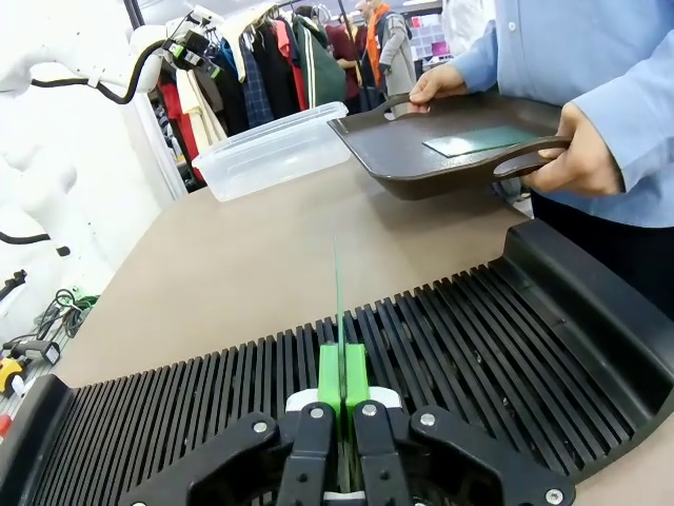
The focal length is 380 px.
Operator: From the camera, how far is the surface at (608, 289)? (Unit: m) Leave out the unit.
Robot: 0.186
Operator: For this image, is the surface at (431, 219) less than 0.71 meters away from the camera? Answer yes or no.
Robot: yes
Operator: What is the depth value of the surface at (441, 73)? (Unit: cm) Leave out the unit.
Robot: 58.0
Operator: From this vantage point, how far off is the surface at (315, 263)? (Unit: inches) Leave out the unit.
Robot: 16.5
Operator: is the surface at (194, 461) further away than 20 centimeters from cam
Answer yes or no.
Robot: no
